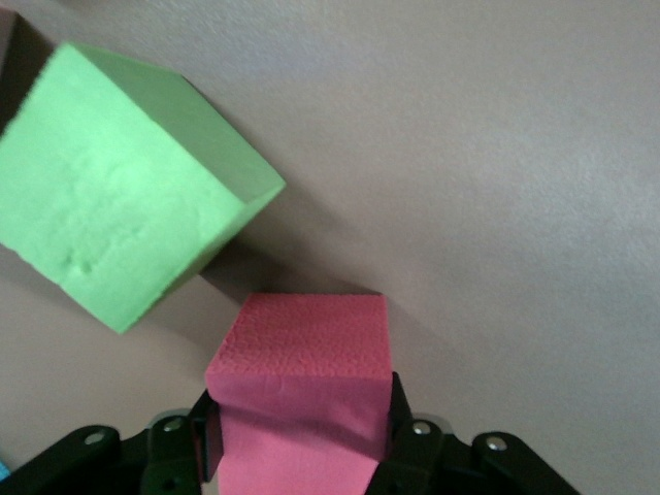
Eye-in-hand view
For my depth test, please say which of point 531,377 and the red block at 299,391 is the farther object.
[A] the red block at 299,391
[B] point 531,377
[B]
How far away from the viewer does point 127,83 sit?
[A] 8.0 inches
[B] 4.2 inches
[B]
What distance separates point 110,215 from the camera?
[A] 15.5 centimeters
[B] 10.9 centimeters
[B]
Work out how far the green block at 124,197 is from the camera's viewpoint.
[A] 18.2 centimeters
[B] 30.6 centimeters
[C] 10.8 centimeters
[C]
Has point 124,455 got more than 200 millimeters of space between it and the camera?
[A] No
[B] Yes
[A]
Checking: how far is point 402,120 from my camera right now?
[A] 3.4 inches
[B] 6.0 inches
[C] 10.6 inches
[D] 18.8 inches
[B]
